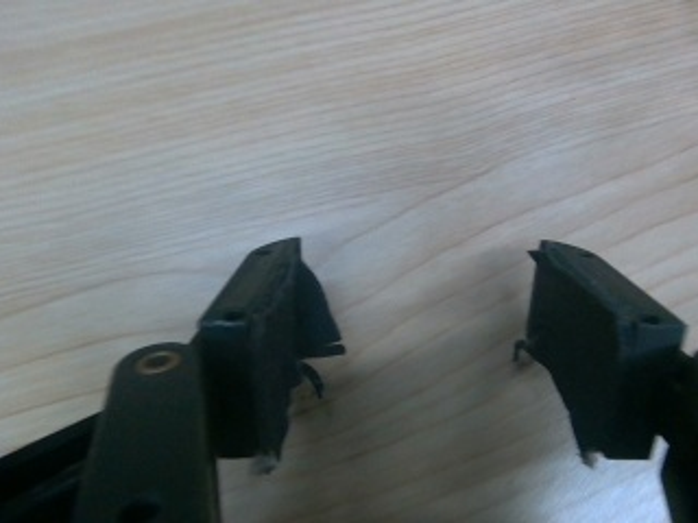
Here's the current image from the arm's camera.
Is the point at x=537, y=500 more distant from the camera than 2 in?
yes
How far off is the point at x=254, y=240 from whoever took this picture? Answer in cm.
approx. 11.6 cm
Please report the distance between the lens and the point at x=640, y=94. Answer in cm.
approx. 12.0 cm
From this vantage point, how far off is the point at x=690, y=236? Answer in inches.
approx. 4.3 in
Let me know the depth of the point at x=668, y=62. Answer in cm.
approx. 12.2 cm
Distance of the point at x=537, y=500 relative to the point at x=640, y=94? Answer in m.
approx. 0.104 m
